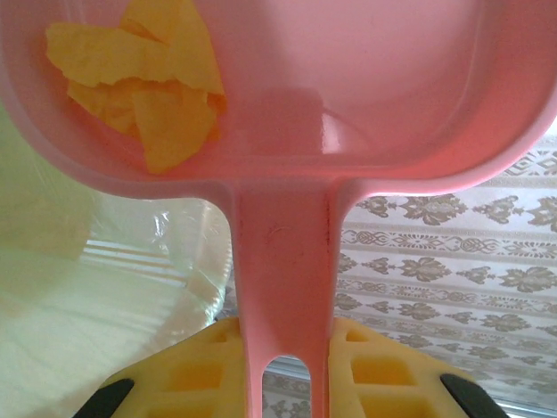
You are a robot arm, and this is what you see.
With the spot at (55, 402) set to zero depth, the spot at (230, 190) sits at -1.5 in.
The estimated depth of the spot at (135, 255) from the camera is 7.8 in.
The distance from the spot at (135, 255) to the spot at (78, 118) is 4.6 in.
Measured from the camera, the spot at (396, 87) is 4.3 in away.
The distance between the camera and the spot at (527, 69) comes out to 3.4 in.
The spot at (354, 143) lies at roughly 4.3 in from the camera.
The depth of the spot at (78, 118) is 3.9 in.
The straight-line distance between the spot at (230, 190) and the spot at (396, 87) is 2.7 in.
